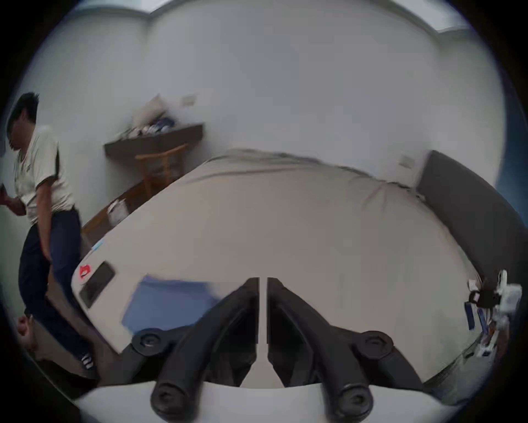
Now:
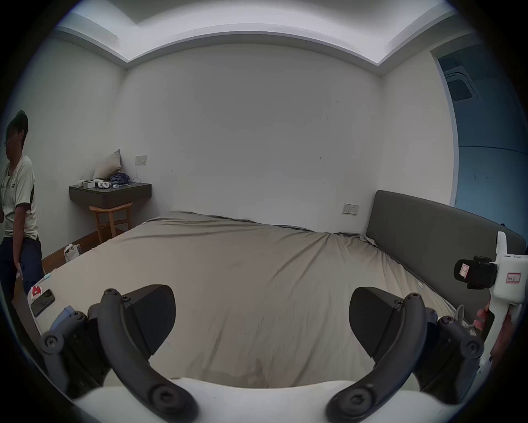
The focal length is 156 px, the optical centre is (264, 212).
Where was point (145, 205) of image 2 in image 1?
[195, 147]
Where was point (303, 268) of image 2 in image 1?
[377, 209]
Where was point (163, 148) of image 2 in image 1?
[215, 86]
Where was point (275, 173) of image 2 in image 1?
[341, 114]
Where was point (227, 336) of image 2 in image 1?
[343, 267]
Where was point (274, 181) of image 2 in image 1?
[340, 122]
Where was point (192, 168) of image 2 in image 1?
[251, 105]
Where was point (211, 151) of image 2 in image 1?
[273, 86]
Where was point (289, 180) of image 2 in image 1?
[355, 123]
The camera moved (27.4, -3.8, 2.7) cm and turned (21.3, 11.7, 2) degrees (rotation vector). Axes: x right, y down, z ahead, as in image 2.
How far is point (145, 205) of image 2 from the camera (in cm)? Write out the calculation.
In image 1: (195, 147)
Lens distortion: too large to triangulate
Depth by eye: about 139.8 cm
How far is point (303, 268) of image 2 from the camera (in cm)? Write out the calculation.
In image 1: (377, 209)
Lens distortion: too large to triangulate
Depth by eye: about 76.9 cm
